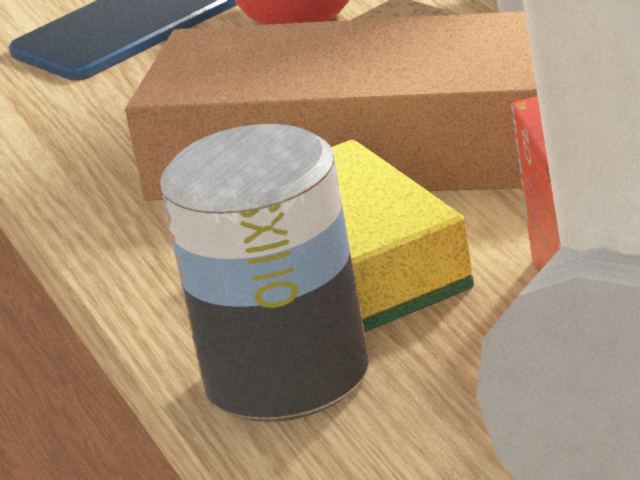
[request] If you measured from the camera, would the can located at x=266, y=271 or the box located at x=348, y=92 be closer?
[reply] the can
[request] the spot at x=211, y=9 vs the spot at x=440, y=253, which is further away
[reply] the spot at x=211, y=9
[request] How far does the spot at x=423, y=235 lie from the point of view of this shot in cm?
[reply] 114.0 centimeters
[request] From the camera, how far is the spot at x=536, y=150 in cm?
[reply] 110.2 centimeters
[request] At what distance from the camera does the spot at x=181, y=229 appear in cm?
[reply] 105.8 centimeters
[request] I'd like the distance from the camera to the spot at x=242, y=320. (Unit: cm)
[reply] 106.4 centimeters
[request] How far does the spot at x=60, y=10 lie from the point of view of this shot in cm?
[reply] 153.2 centimeters
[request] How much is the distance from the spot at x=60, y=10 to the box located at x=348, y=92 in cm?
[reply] 34.2 centimeters
